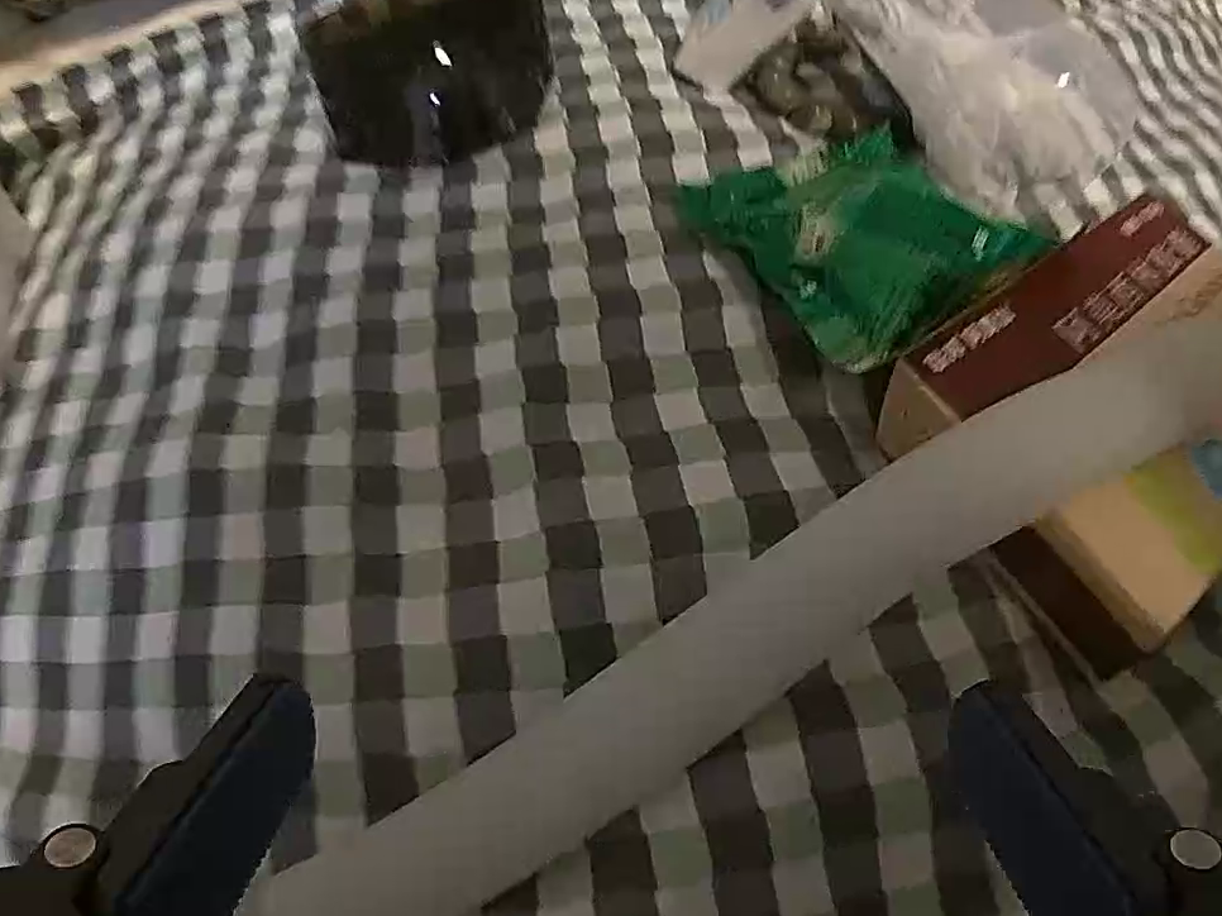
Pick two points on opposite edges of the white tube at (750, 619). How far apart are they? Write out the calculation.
Actual size ≈ 2.1 cm
Edges: (724, 579), (793, 685)
Size in pixels = √((793 − 724)² + (685 − 579)²) = 126 px
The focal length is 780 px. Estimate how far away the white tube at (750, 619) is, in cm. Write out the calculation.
Depth = focal length × actual size ÷ size in pixels = 780 × 2.1 ÷ 126 = 13.0 cm
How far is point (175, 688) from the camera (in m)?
0.13
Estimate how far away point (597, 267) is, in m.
0.18
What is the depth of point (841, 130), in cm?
21.7
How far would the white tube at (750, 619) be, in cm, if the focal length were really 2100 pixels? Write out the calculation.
Depth = focal length × actual size ÷ size in pixels = 2100 × 2.1 ÷ 126 = 35.0 cm
